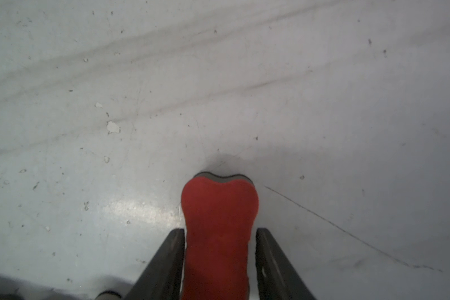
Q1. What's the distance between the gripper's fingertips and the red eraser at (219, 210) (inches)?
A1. Approximately 0.8 inches.

